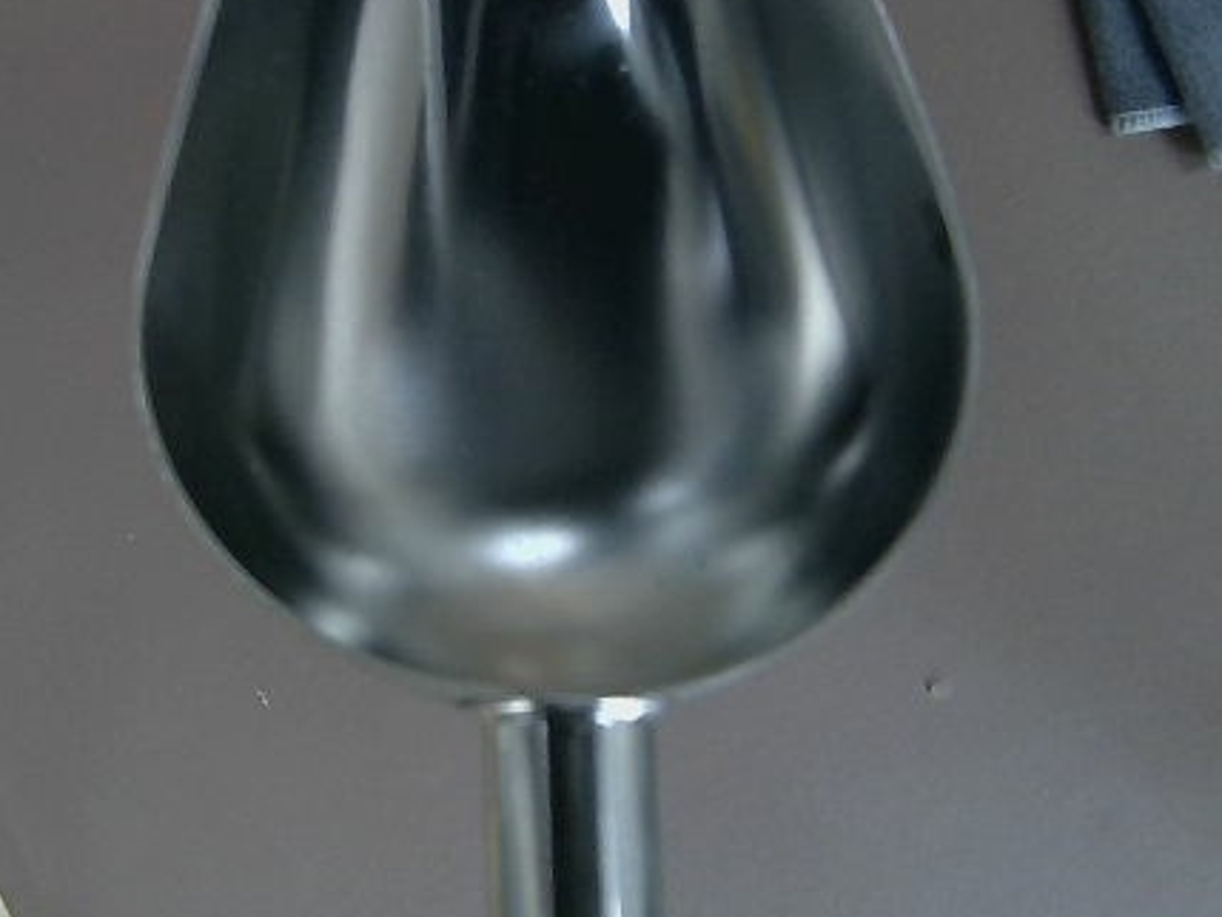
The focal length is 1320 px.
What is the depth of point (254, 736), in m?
0.379
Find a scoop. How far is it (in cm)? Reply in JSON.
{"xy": [559, 289], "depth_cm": 13.2}
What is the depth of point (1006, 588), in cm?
38.6
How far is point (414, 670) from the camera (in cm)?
12.6
